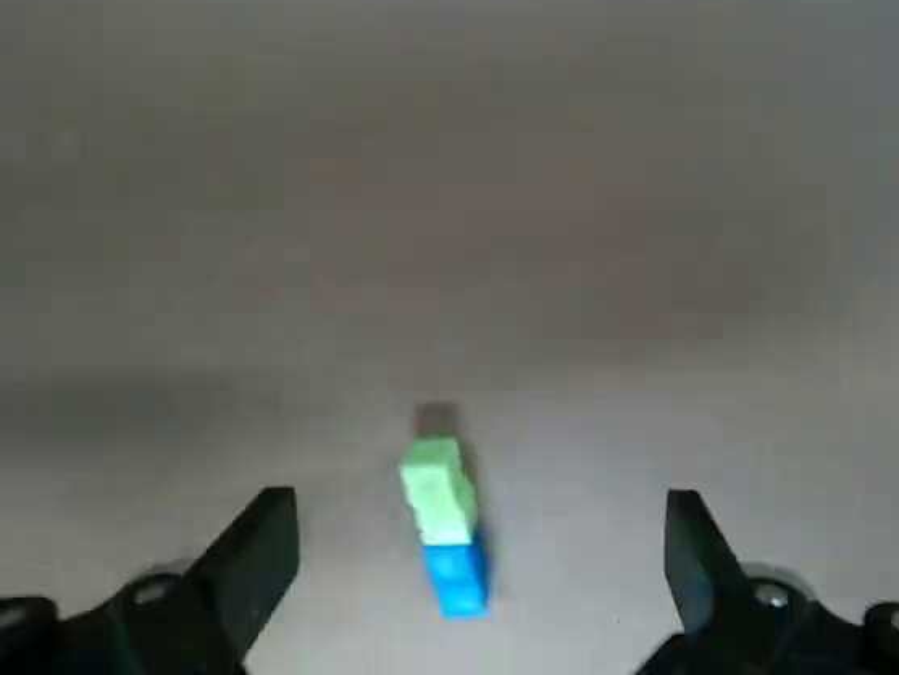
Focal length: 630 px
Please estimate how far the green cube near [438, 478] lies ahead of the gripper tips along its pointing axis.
3.7 inches
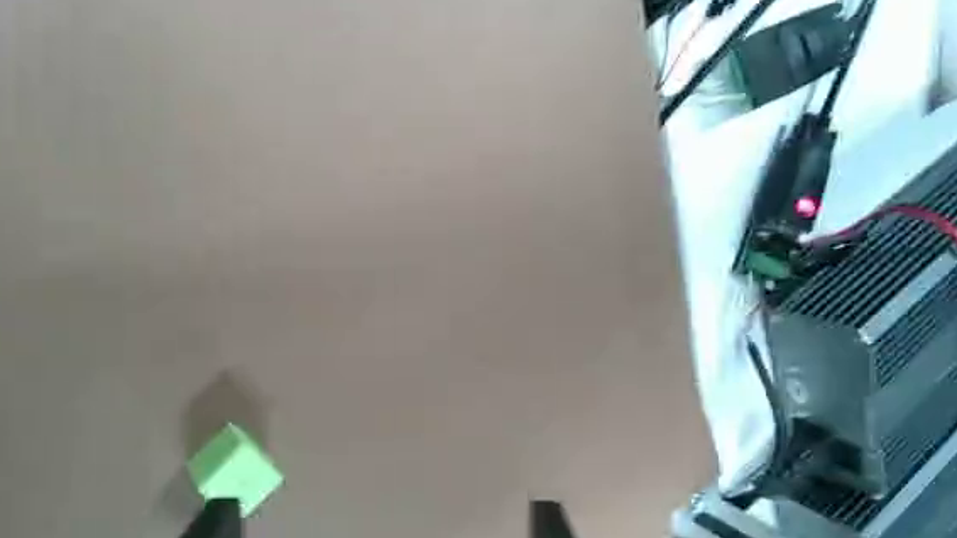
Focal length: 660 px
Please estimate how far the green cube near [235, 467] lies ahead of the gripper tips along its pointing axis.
1.5 inches
